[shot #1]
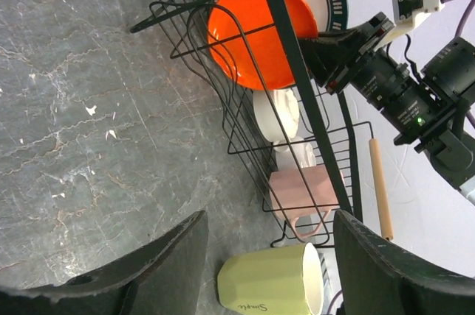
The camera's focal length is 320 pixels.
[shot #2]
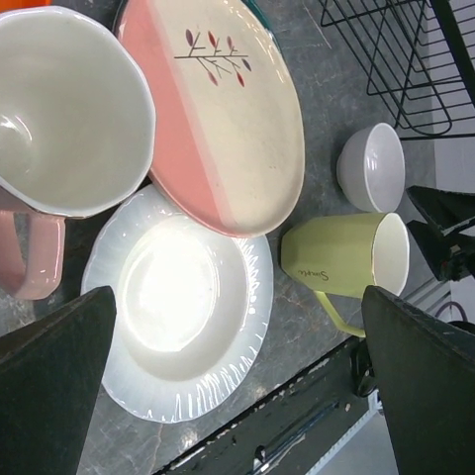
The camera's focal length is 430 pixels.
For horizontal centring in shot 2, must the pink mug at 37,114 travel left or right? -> right
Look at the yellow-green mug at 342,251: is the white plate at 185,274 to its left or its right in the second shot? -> left
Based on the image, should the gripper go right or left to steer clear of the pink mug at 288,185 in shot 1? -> left
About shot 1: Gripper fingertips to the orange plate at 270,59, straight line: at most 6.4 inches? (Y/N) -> N
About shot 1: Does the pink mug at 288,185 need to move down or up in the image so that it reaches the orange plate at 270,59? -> up
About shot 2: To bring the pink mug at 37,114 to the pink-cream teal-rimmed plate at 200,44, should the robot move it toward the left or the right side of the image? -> right
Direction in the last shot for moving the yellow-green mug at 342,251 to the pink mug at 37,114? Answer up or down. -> up
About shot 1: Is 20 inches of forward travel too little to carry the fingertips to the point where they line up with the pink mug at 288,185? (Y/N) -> N
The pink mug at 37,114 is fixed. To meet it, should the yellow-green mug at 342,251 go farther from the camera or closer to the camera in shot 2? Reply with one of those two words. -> closer
